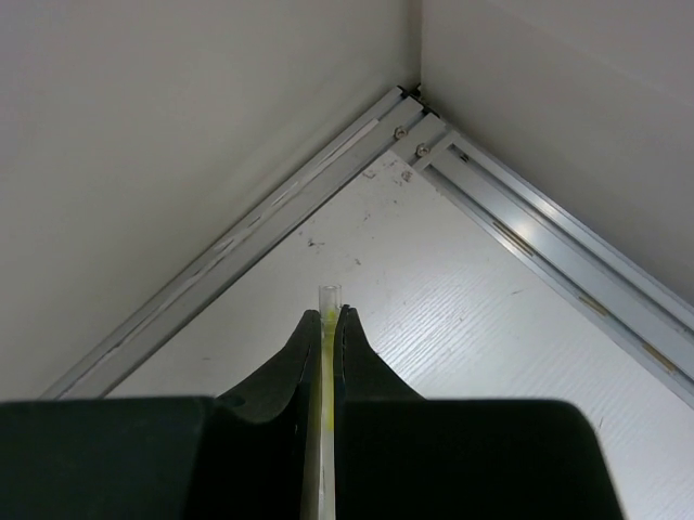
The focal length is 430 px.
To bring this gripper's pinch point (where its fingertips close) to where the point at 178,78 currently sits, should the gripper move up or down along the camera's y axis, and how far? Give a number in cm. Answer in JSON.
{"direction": "up", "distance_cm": 13.1}

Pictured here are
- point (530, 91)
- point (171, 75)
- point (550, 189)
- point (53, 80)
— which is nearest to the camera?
point (53, 80)

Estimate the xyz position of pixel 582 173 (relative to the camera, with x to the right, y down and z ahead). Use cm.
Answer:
(17.7, -6.8, 32.2)

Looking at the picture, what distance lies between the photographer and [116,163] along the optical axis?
0.268 metres

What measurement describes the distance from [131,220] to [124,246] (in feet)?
0.086

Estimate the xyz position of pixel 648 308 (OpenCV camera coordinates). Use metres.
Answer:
(0.231, 0.035, 0.326)

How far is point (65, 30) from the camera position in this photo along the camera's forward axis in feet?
0.655

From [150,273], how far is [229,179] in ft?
0.356

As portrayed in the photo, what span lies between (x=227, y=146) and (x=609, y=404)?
33.4 centimetres

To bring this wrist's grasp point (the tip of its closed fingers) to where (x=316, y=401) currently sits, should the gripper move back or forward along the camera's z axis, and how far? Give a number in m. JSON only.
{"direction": "back", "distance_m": 0.073}

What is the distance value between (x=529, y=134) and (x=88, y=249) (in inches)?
13.55

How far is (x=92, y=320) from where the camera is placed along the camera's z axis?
14.11 inches

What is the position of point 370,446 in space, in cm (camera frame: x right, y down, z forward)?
(0.2, 1.3, 3.1)

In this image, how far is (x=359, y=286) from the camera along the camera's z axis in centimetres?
35.4

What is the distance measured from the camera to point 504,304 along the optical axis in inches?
12.97

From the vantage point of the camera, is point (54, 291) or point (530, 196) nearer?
point (54, 291)

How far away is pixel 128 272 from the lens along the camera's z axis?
34.9cm

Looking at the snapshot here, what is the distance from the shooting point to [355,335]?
0.375 ft

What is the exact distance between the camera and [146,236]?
0.335 m

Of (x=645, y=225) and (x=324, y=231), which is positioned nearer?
(x=645, y=225)

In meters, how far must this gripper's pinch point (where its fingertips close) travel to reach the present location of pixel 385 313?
0.198

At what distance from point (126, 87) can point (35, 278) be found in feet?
0.489

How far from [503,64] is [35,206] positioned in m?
0.322

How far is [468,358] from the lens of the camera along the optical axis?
1.052 ft

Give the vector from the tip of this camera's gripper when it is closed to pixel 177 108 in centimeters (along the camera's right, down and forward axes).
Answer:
(-10.4, -11.8, 12.2)

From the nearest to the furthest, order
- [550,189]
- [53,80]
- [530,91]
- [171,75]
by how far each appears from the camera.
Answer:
[53,80] → [171,75] → [530,91] → [550,189]

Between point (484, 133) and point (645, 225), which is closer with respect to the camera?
point (645, 225)
